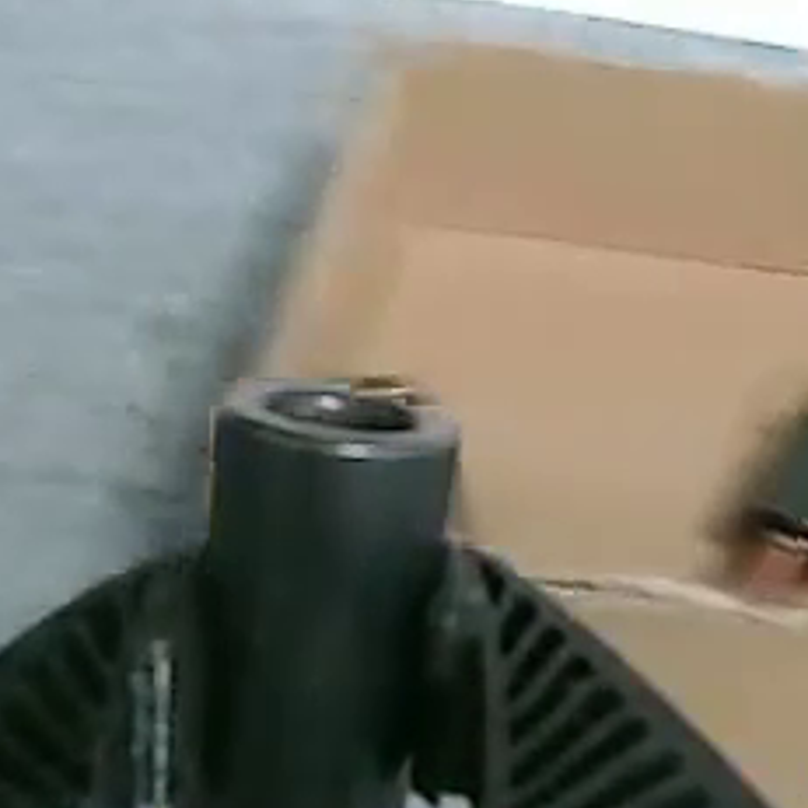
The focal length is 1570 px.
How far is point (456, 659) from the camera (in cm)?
11.6
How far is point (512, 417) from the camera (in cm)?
33.9
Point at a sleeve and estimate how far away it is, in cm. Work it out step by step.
Position in the image: (320, 543)
Opposite edges: (182, 614), (424, 654)
Span in the image = √((424 − 182)² + (654 − 614)²) = 245 px
Physical span ≈ 1.9 cm
Distance from the camera = focal length × physical span ÷ span in the image = 1570 × 1.9 ÷ 245 = 12.2 cm
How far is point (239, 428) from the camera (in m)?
0.120
